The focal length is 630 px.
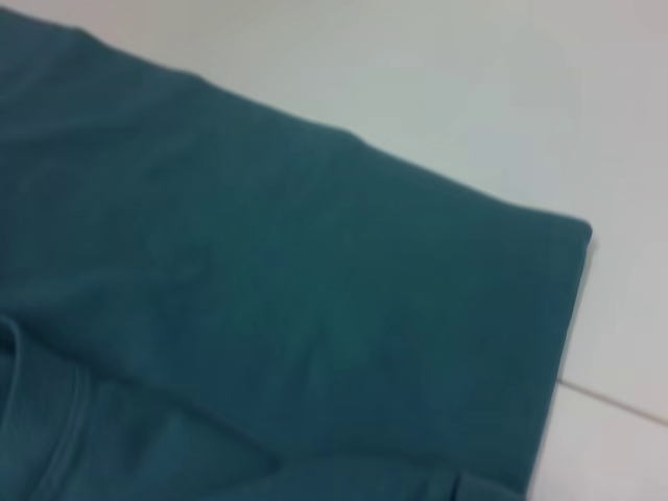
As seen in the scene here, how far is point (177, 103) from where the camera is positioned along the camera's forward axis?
40.7 centimetres

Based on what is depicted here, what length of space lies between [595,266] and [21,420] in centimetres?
30.7

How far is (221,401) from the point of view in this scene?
0.28 meters

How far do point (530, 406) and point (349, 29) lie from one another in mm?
338

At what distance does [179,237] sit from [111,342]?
0.07 meters

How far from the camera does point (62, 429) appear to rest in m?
0.26

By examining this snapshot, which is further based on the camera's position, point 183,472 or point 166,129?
point 166,129

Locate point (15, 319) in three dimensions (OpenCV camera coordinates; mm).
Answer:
(-145, 30, 284)

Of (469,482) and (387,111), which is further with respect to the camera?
(387,111)

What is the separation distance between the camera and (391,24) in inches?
20.71

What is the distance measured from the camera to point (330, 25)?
0.51m

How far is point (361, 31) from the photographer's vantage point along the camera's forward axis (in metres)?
0.51

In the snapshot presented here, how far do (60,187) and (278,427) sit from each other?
0.18 m

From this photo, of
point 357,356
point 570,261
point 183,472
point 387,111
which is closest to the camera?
point 183,472

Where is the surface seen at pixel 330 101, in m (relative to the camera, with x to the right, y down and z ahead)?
(-0.007, -0.106, 0.440)

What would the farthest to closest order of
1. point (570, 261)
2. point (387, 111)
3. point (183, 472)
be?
point (387, 111)
point (570, 261)
point (183, 472)

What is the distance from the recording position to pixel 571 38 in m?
0.56

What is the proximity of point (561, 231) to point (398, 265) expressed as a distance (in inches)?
4.42

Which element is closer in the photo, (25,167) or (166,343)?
(166,343)

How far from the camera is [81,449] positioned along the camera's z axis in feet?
0.82

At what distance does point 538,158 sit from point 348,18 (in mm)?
203

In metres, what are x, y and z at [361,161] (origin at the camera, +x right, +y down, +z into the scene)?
(0.014, -0.058, 0.400)

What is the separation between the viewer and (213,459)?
257 millimetres
